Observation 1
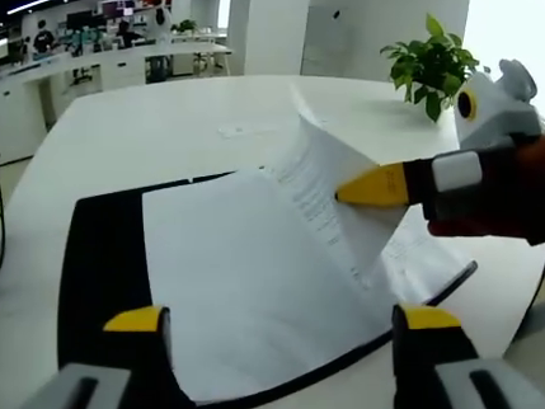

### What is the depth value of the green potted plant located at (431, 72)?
27.2 inches

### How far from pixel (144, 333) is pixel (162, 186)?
12.8 inches

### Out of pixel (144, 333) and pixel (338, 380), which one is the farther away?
Pixel (338, 380)

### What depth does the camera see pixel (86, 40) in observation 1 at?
139.4 inches

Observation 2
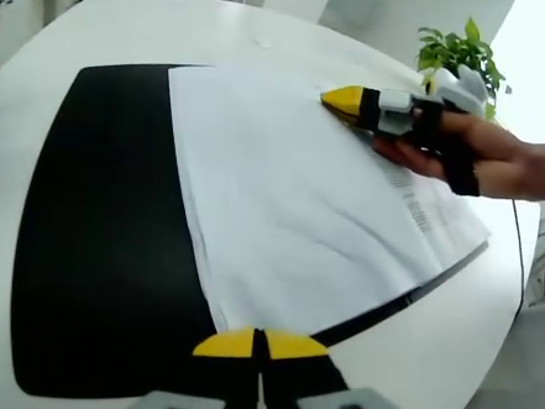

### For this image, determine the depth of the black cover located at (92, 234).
4.7 inches

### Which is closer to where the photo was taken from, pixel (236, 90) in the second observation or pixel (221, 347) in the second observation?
Pixel (221, 347) in the second observation

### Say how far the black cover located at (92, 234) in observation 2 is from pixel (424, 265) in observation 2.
9.5 inches

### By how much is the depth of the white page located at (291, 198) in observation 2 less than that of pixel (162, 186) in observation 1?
7.5 inches

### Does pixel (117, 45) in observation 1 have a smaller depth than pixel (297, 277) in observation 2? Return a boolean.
False

